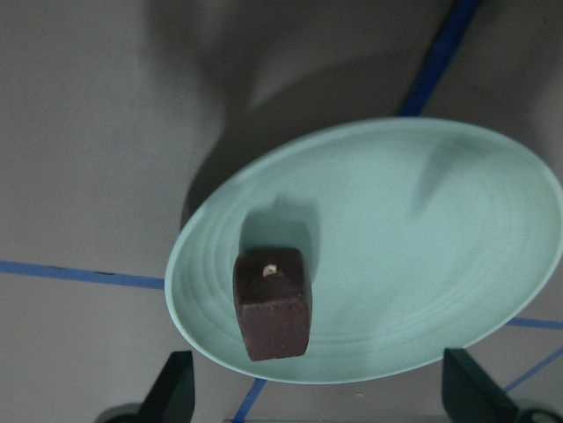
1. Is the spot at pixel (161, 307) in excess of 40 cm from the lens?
nope
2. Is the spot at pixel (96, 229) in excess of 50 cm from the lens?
nope
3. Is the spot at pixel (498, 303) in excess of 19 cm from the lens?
yep
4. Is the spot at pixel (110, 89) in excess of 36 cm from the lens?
nope
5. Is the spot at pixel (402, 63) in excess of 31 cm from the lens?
nope
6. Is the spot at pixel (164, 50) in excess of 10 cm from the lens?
yep
